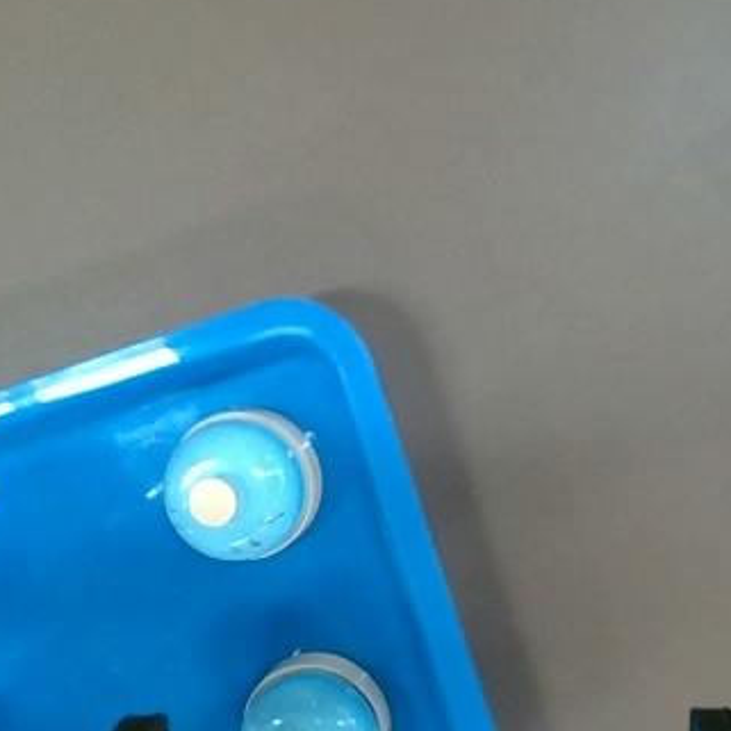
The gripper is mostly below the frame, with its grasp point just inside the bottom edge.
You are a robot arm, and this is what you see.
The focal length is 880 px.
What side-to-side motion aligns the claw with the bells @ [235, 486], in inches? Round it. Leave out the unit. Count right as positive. -3
